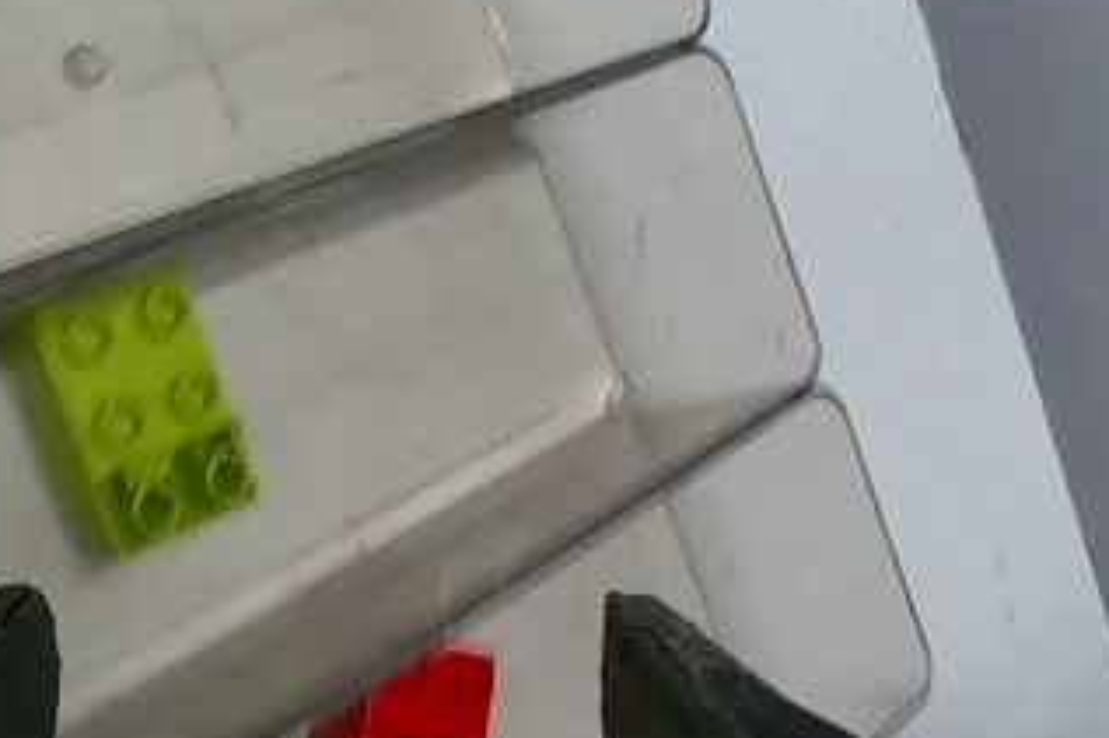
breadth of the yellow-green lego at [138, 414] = 3.4 centimetres
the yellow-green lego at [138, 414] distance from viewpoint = 24.4 centimetres
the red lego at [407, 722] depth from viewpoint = 27.1 centimetres
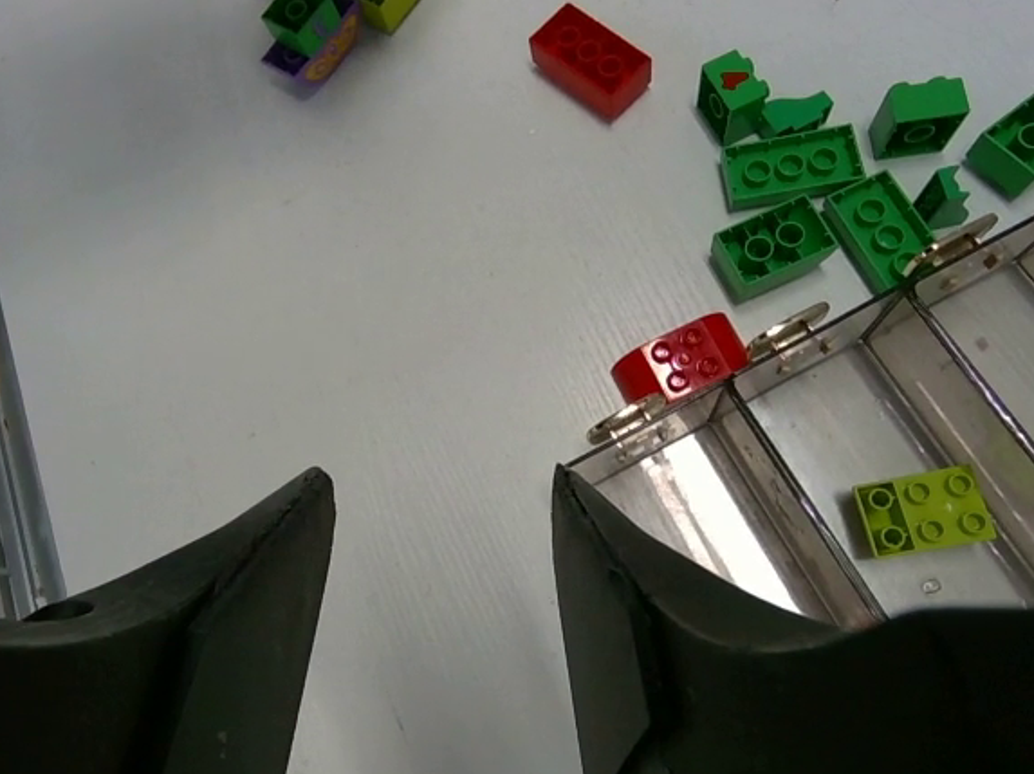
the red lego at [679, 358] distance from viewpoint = 33.4 centimetres
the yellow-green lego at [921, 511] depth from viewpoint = 29.6 centimetres
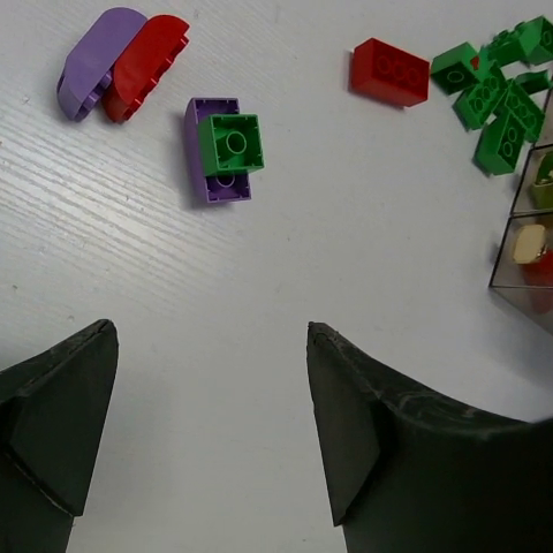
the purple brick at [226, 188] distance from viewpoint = 28.6 centimetres
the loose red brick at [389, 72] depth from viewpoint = 34.3 centimetres
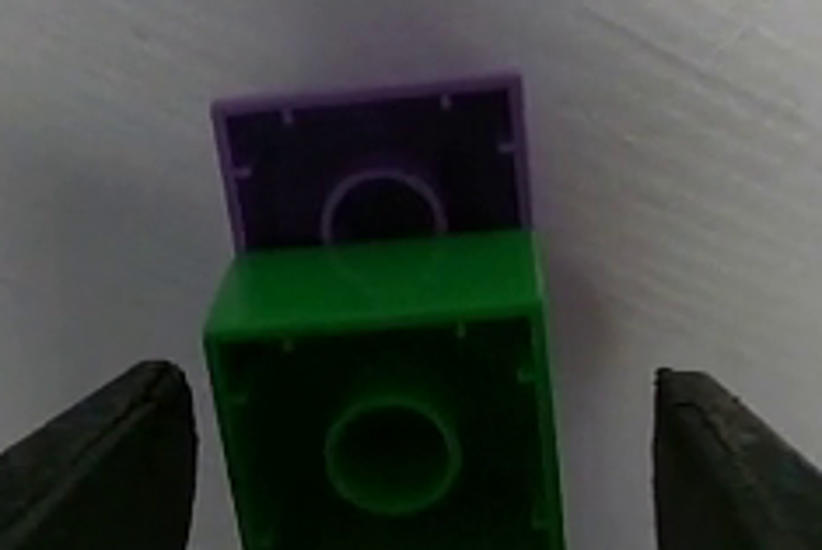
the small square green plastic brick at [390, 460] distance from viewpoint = 13.5 centimetres
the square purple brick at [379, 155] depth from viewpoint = 14.0 centimetres
